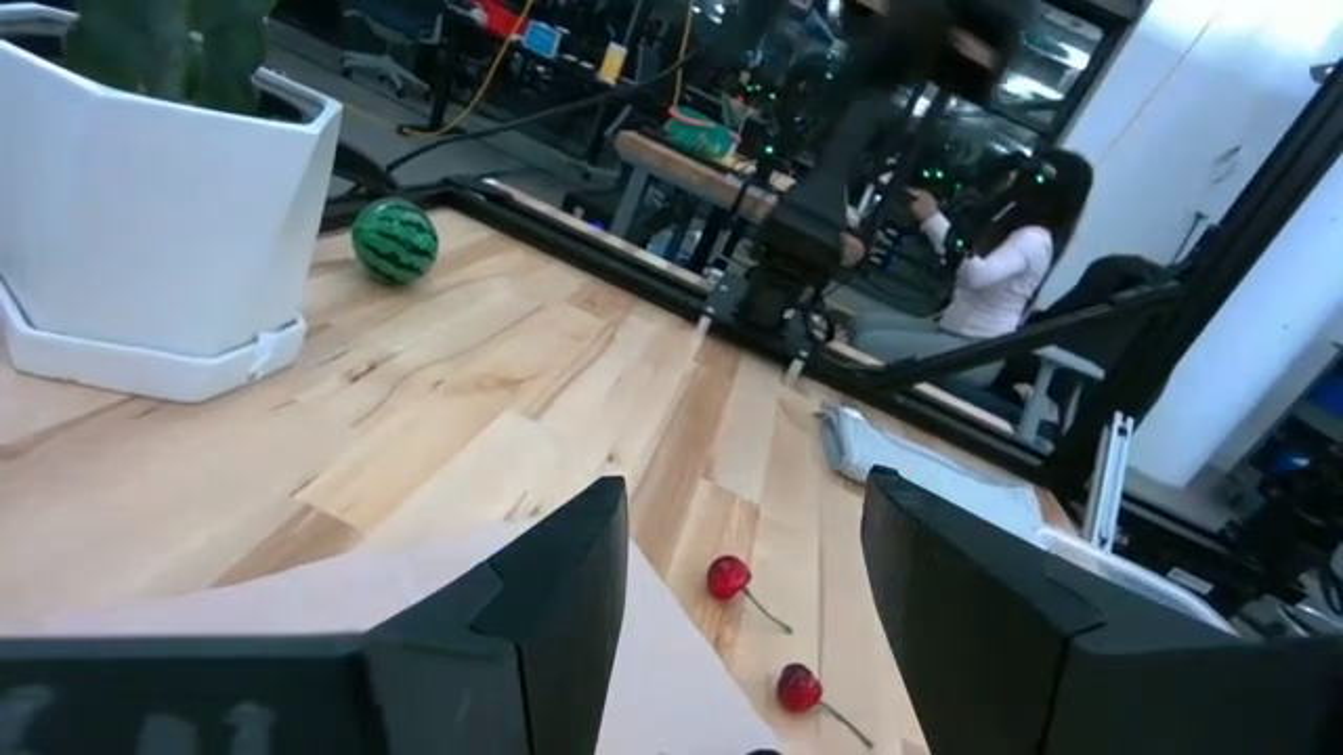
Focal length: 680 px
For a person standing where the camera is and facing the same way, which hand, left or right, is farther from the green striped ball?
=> right
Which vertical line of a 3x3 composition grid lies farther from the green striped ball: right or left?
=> right
